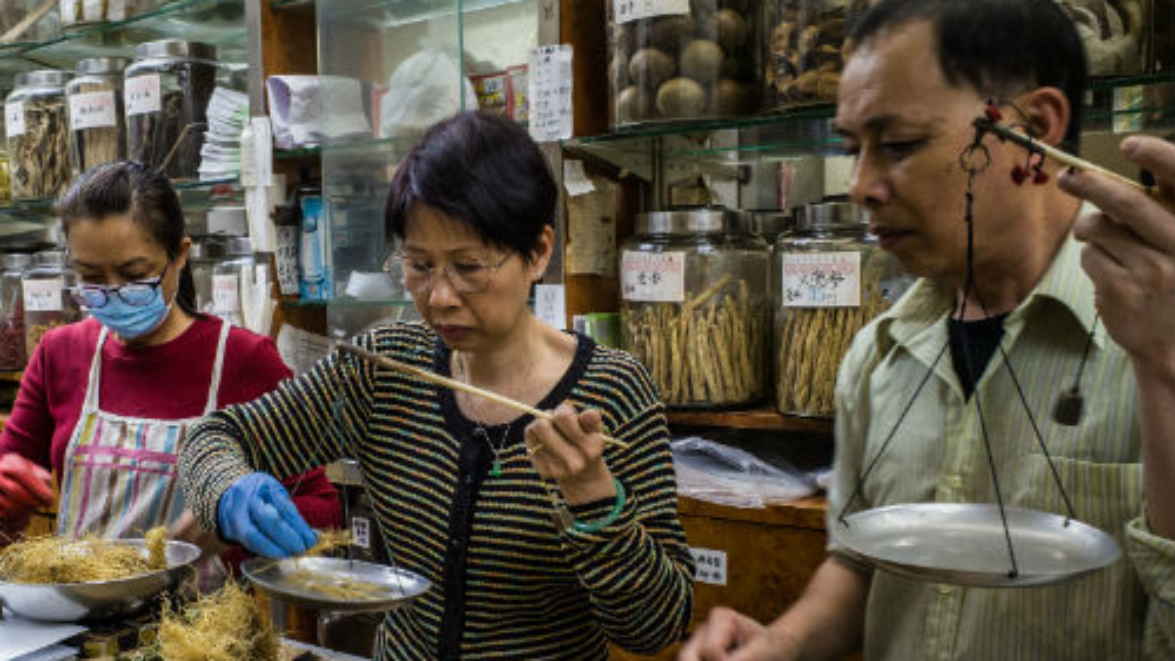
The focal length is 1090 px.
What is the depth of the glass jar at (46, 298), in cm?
397.1
